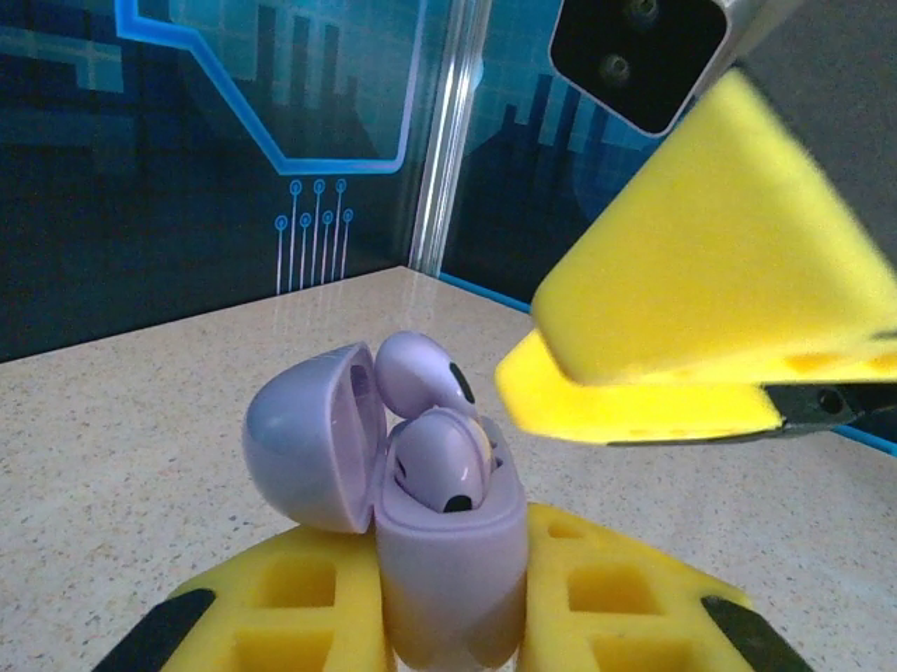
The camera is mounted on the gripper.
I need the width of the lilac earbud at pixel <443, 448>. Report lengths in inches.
0.5in

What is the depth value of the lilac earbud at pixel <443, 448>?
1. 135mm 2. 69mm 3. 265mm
2.

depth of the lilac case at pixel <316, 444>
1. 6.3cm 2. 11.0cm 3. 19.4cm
1.

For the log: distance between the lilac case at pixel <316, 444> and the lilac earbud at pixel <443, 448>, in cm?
1.6cm

